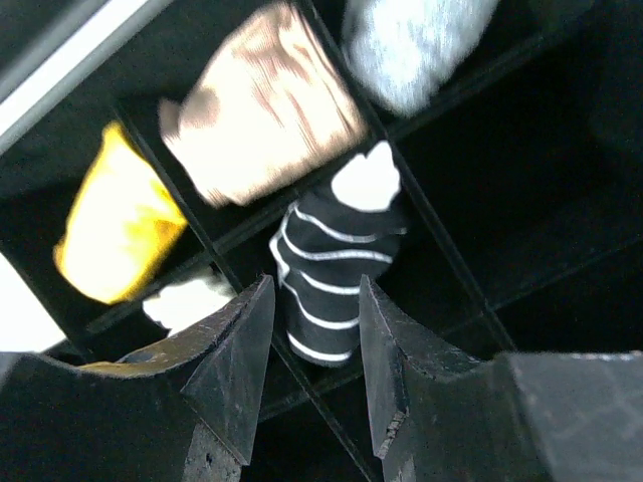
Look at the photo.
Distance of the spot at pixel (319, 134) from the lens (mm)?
Roughly 164 mm from the viewpoint.
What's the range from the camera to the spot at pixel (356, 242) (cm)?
Its depth is about 16.6 cm.
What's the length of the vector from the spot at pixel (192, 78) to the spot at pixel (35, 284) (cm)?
They're about 12.1 cm apart.
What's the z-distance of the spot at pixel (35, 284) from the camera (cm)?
That's 18.3 cm.
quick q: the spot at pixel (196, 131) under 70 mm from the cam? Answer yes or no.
No.
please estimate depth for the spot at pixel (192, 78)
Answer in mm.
Roughly 176 mm.
